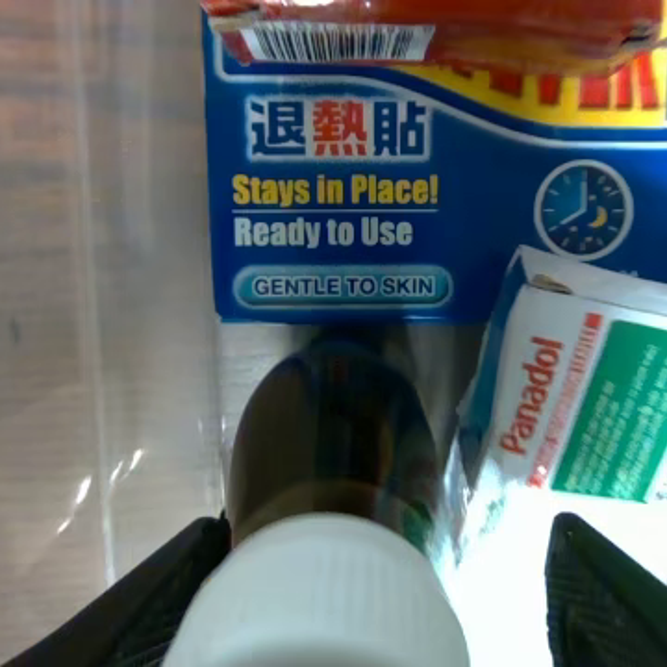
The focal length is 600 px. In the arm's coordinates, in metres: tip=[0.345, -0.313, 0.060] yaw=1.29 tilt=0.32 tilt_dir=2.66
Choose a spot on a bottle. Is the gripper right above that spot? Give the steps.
Bottle: pixel (323, 593)
Going straight down, the gripper lands at: (352, 424)
Gap right in the picture ≈ -0.006 m
Gap up in the picture ≈ 0.012 m (measured in the arm's xy plane; from this camera angle, the point appears below the landing spot)
Picture right, in the arm's axes = (cos(yaw), sin(yaw)) = (cos(1.29), sin(1.29)) = (0.277, 0.961)
Picture up, in the arm's axes = (-sin(yaw), cos(yaw)) = (-0.961, 0.277)
Move = gap right × picture right + gap up × picture up = -0.006 × (0.277, 0.961) + 0.012 × (-0.961, 0.277) = (-0.013, -0.002) m
Target = tip + move = (0.345, -0.313) + (-0.013, -0.002) = (0.332, -0.315) m
Length of the move = √((-0.013)² + (-0.002)²) = 0.013 m
Lined up (within 0.02 m)? 0.013 < 0.02, so yes
